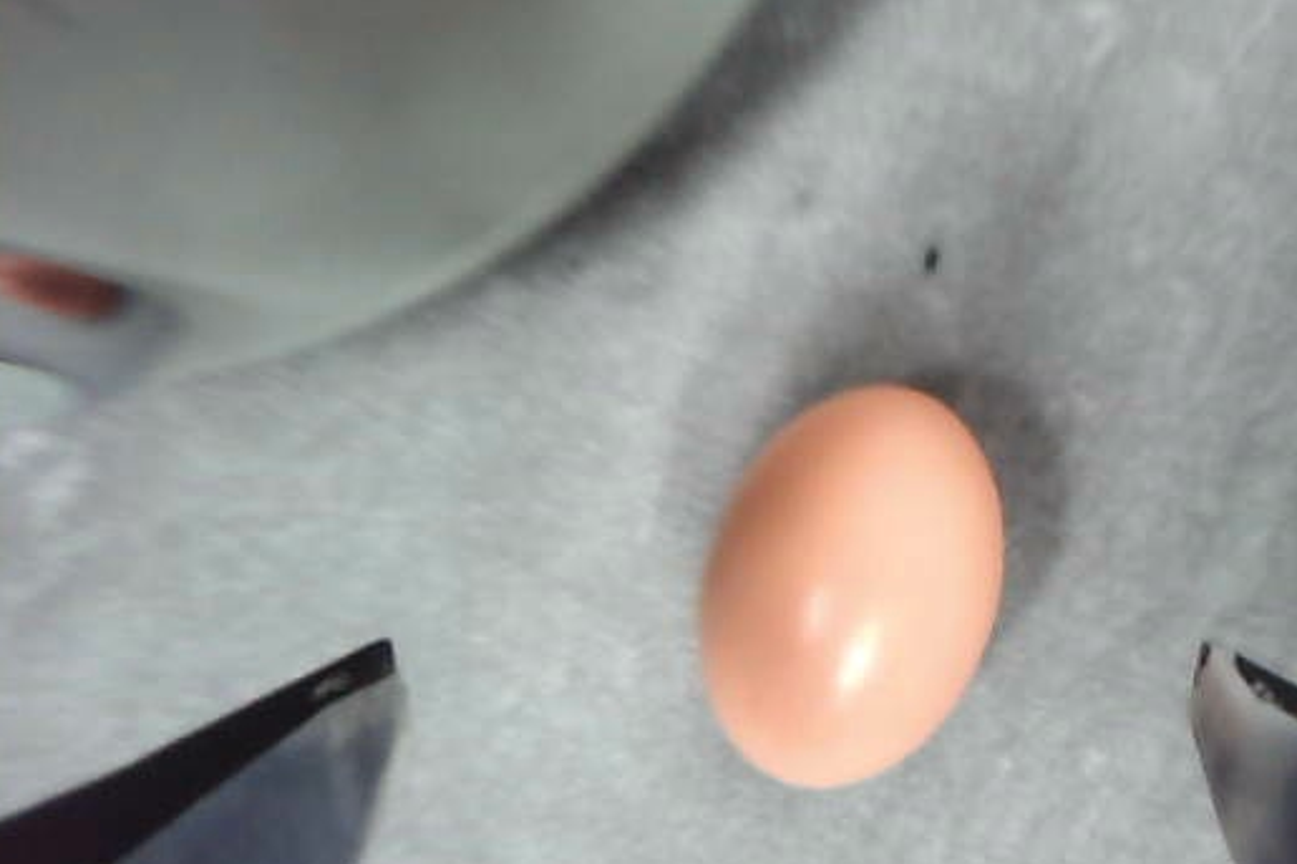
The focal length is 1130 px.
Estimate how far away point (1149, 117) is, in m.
0.189
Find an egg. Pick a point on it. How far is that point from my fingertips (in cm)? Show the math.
Where the fingertips would meet: pixel (802, 671), depth ≈ 13.4 cm
Egg: pixel (857, 578), depth ≈ 15.9 cm
Ahead = object depth - fingertip depth = 15.9 - 13.4 = 2.5 cm
Right of the fingertips ≈ 0.8 cm
Down from the fingertips ≈ -0.8 cm
Straight-line distance = √(ahead² + right² + down²) = √(2.5² + 0.8² + (-0.8)²) = 2.7 cm
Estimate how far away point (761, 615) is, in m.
0.163
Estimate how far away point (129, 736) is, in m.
0.208
